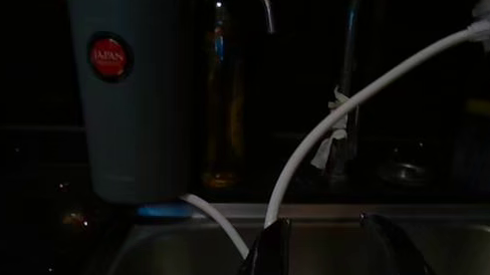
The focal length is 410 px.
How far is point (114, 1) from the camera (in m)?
0.384
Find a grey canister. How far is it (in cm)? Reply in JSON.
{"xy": [127, 20], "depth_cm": 39.0}
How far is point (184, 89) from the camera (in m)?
0.449
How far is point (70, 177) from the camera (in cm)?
51.6
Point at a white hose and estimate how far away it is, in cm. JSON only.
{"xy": [193, 200], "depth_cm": 49.9}
